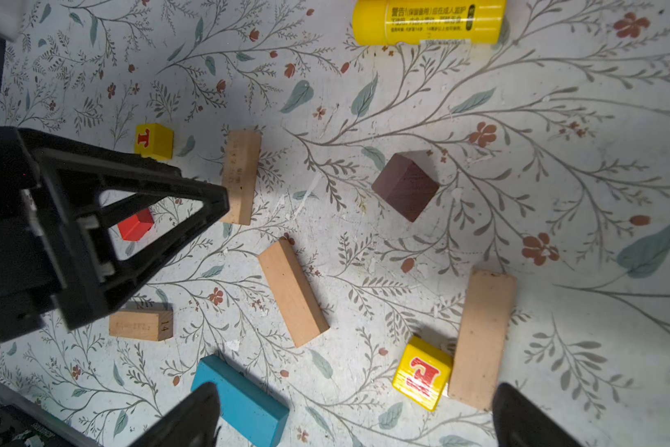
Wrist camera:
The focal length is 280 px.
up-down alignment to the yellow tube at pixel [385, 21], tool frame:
up: 12.7 cm
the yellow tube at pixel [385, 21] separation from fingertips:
20.7 cm
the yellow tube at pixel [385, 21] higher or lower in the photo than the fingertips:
higher
